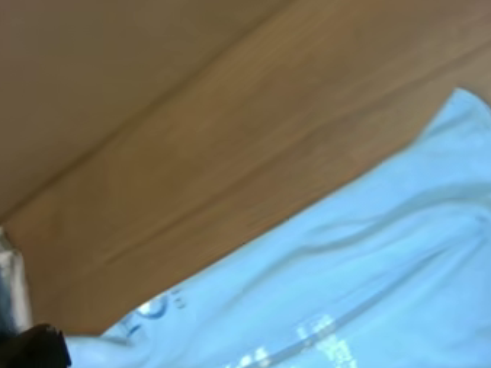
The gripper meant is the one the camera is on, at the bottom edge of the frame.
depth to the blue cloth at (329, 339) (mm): 494
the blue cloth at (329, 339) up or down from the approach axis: down
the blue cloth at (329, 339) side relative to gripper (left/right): right
